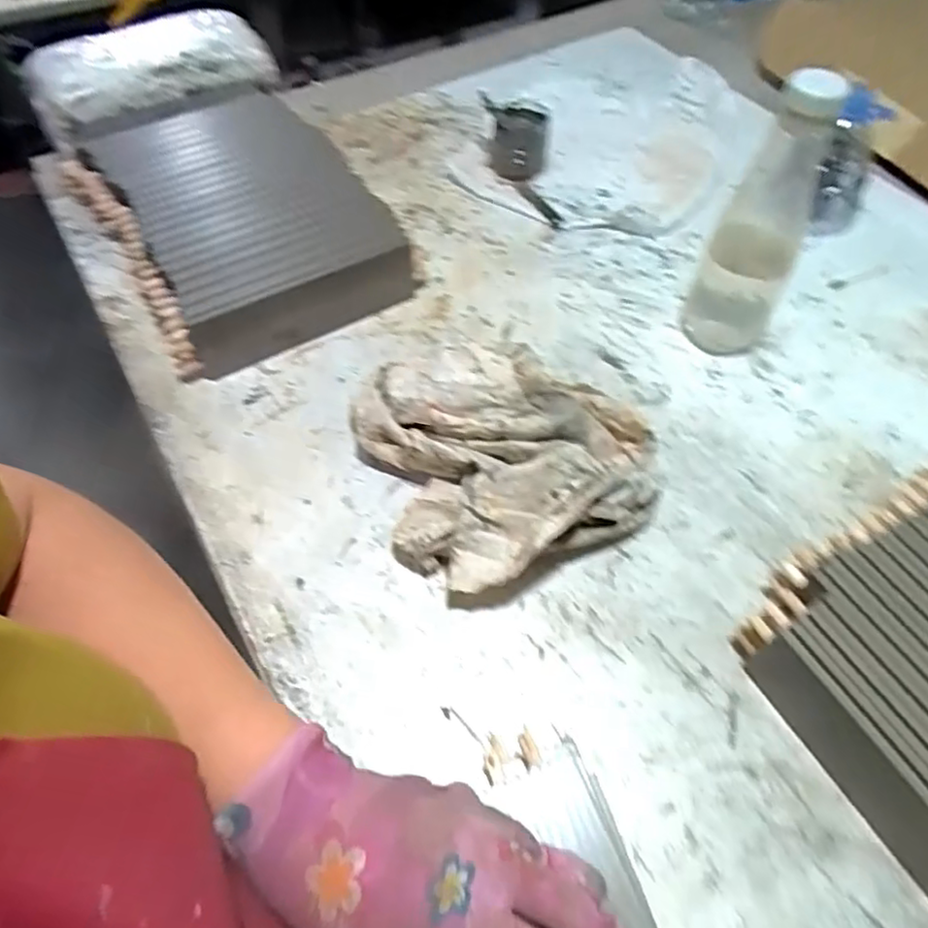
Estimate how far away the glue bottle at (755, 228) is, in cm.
51.3
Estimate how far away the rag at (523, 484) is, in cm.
48.3
